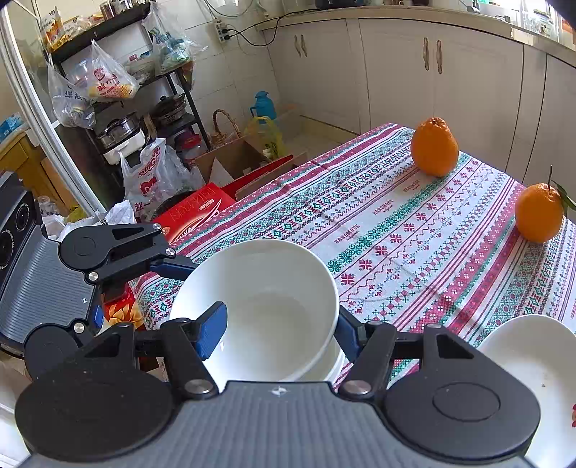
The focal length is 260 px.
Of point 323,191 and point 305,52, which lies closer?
point 323,191

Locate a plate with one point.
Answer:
[533, 363]

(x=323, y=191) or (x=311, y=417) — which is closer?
(x=311, y=417)

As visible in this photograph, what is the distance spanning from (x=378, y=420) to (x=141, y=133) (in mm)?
1440

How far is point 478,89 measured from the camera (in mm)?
632

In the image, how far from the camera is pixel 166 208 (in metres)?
1.042

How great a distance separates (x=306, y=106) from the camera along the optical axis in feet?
5.237

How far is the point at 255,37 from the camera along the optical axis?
4.474ft

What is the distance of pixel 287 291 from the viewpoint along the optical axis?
173 mm

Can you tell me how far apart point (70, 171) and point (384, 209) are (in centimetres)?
100.2

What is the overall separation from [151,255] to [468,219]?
37.3 centimetres

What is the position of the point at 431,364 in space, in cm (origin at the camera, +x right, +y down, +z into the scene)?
(4.2, 3.2, 6.1)

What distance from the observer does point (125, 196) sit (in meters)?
1.192

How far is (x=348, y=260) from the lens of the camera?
0.304m

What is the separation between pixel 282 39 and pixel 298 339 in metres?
1.778

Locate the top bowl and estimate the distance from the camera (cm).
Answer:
(259, 306), 17.8 cm

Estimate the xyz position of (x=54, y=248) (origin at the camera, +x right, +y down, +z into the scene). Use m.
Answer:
(-0.161, 0.001, 0.143)

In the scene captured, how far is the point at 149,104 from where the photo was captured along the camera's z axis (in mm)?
1326

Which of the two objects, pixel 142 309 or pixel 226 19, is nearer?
pixel 142 309

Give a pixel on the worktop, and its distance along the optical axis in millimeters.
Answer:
[396,230], 316 millimeters
